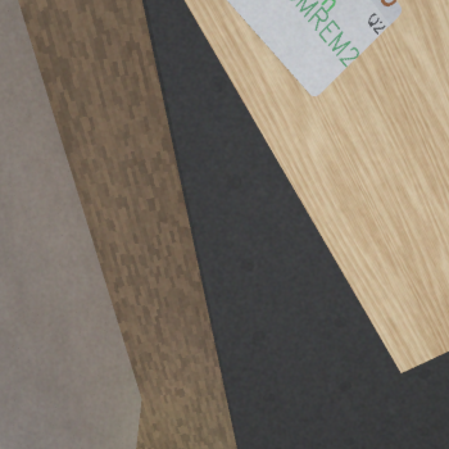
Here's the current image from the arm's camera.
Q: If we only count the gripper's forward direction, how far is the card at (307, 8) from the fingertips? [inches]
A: The card at (307, 8) is 7.2 in ahead.
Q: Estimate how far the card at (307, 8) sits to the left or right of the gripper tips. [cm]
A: 5.0 cm right.
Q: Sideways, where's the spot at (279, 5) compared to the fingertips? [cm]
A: Estimate: 3.6 cm right.
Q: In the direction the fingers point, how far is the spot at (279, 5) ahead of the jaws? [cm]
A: Looks like 18.4 cm.
